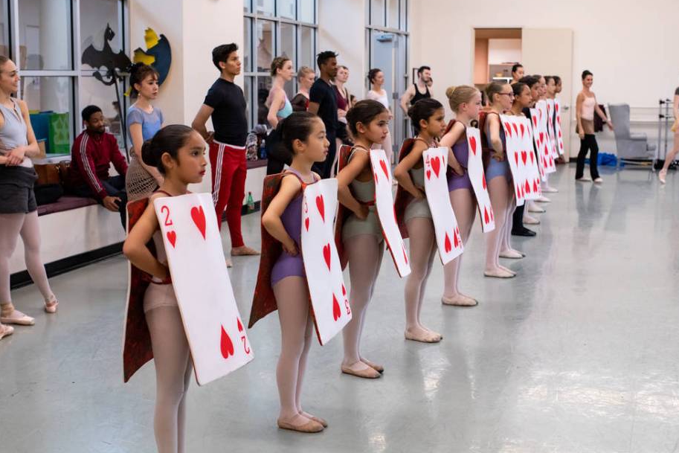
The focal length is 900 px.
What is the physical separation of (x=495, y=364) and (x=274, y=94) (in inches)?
151

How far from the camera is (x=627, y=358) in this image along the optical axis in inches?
177

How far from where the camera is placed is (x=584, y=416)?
12.0 ft

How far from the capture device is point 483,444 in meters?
3.36

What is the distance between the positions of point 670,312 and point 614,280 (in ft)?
2.88

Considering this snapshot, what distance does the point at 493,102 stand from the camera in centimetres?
624

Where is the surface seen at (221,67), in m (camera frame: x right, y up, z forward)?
(-0.85, 1.14, 6.46)

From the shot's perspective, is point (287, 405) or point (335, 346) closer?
point (287, 405)

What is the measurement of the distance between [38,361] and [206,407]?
108 centimetres

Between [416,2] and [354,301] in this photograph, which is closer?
[354,301]

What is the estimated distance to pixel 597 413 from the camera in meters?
3.68

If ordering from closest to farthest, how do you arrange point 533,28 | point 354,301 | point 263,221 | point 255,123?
point 263,221
point 354,301
point 255,123
point 533,28

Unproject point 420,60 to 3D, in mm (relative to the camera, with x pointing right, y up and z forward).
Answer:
(1534, 3139, 17033)

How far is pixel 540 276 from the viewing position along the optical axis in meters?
6.45

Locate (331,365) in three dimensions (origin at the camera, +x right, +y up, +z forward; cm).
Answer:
(-4, -67, 434)

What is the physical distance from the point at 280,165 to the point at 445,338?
3.14m

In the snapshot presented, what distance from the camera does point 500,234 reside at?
21.1 ft

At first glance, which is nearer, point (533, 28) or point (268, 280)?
point (268, 280)

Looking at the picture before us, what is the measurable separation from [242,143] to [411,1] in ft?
34.4

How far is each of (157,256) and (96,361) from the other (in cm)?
185

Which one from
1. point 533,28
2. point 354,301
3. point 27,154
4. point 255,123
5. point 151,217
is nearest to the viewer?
point 151,217

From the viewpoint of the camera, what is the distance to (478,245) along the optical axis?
25.7 ft

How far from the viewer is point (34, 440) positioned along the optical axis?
3.38m
